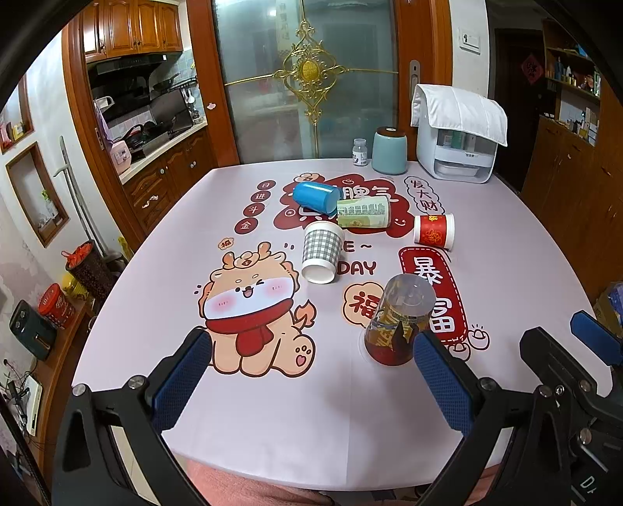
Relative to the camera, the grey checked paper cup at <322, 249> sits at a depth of 37.3 centimetres.
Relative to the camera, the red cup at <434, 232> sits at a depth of 40.1 centimetres.
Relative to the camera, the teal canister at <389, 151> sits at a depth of 62.0 centimetres.
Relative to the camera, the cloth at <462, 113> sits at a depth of 46.7 centimetres.
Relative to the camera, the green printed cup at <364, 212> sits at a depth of 45.2 centimetres.
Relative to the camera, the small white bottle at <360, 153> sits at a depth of 70.0 centimetres.
